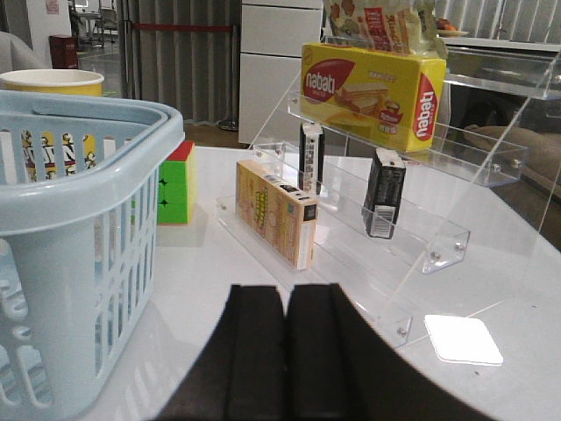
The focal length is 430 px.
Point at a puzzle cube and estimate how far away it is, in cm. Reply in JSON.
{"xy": [176, 185], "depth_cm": 55.6}
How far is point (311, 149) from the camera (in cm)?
48.6
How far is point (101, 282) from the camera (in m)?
0.279
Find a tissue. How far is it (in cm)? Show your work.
Location: (384, 192)
Opposite edges: (375, 237), (392, 151)
Size in the image = √((392 − 375)² + (237 − 151)²) = 88 px
Real size ≈ 8.3 cm
Distance from the camera = focal length × real size ÷ size in the image = 430 × 8.3 ÷ 88 = 40.6 cm
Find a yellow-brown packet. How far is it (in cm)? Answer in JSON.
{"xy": [276, 210], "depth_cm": 49.8}
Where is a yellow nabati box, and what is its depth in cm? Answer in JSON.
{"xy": [373, 89], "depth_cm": 45.9}
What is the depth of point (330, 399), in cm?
7.6
